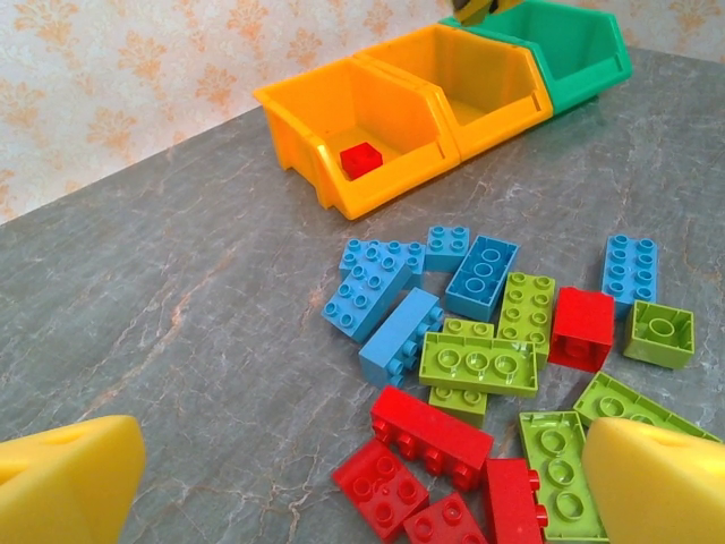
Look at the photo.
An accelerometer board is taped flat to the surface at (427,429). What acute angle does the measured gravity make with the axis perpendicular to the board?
about 3 degrees

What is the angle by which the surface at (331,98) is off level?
about 87 degrees

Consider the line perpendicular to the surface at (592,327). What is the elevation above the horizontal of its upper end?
about 89 degrees

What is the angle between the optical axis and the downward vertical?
about 45 degrees

